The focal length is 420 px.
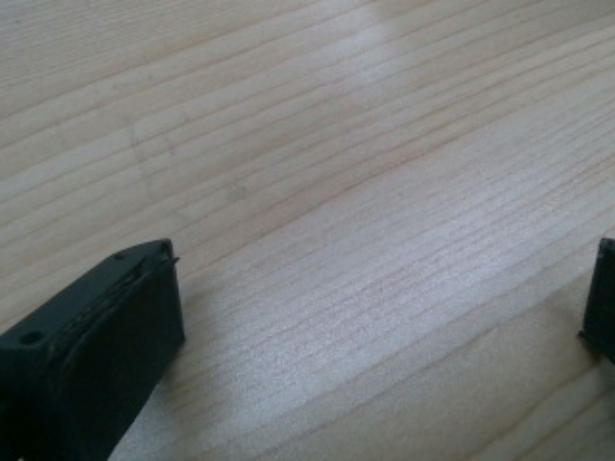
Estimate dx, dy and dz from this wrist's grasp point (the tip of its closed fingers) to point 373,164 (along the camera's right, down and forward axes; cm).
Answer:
(0.0, -2.5, 0.4)

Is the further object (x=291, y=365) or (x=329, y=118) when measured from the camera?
(x=329, y=118)

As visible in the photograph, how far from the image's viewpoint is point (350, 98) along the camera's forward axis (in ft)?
0.415

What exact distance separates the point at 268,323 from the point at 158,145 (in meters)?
0.063

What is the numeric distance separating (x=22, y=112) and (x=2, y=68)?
2.3 centimetres

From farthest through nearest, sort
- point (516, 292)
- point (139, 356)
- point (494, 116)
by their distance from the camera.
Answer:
1. point (494, 116)
2. point (516, 292)
3. point (139, 356)

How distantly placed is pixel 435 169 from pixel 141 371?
86mm

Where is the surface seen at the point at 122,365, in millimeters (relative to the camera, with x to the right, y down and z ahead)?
(-30, 22, 69)

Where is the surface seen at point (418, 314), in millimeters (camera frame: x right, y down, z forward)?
(26, 20, 96)

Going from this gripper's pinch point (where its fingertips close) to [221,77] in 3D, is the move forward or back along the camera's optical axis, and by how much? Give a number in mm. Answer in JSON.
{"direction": "forward", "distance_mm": 22}

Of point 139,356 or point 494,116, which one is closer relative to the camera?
point 139,356

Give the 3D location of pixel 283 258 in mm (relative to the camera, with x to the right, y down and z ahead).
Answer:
(-6, 7, 105)

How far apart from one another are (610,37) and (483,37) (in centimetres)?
4.2

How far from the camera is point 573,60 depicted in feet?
0.419

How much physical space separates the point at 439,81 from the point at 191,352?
0.105 m

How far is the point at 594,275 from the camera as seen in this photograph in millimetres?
76

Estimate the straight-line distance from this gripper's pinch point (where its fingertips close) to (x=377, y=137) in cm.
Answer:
3.4

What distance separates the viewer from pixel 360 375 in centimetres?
9.1

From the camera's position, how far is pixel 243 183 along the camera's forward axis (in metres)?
0.115

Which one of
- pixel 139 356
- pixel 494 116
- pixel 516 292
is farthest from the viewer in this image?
pixel 494 116

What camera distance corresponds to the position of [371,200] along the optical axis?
0.362 feet

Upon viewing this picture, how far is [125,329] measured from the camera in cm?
6.9

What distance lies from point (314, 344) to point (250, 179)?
0.048m

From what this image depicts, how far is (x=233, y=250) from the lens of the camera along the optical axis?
0.107 metres

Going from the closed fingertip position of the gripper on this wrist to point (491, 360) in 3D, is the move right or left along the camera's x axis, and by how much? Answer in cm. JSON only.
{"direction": "right", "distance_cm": 2.2}

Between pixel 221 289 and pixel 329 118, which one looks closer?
pixel 221 289

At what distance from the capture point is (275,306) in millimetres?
100
